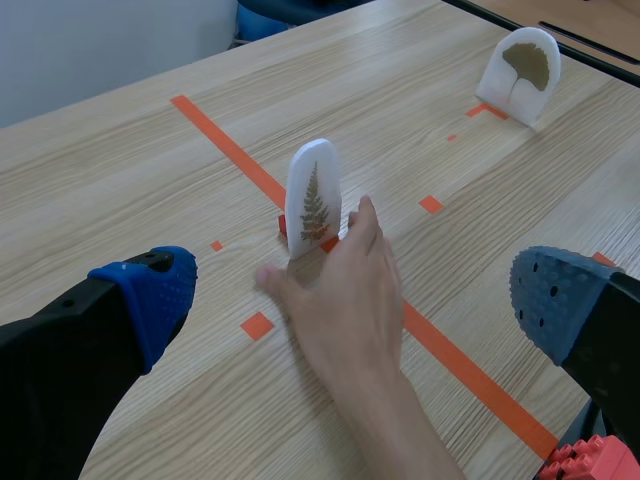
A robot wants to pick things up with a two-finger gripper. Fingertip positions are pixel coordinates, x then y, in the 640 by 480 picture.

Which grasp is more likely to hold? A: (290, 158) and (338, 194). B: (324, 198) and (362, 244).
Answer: A

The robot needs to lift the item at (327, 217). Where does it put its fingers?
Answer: [[270, 197], [353, 159]]

